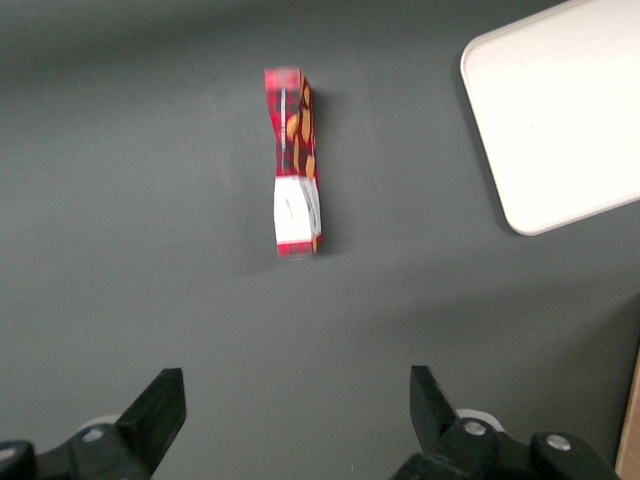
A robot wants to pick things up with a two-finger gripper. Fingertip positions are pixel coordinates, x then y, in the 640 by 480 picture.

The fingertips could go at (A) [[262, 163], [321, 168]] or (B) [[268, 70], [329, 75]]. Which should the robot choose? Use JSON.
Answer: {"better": "A", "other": "off_balance"}

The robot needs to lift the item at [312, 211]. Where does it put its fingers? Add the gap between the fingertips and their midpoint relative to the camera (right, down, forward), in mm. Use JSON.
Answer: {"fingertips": [[265, 163], [319, 169]], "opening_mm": 66, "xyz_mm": [-37, -96, 476]}

